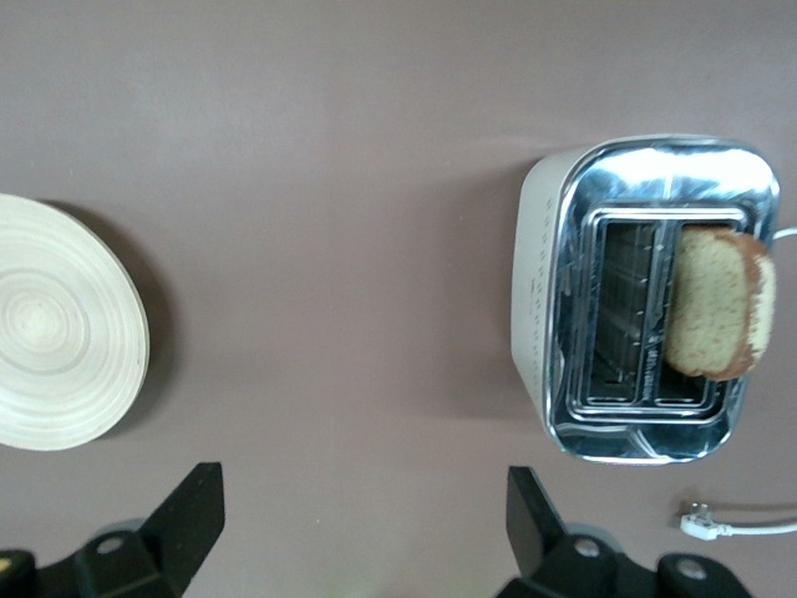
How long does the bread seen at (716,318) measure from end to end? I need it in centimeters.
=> Around 10.3 centimeters long.
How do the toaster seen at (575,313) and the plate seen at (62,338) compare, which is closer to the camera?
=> The toaster is in front.
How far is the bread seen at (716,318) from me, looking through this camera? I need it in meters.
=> About 0.326 meters from the camera.
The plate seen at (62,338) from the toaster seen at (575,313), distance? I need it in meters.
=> roughly 0.551 meters
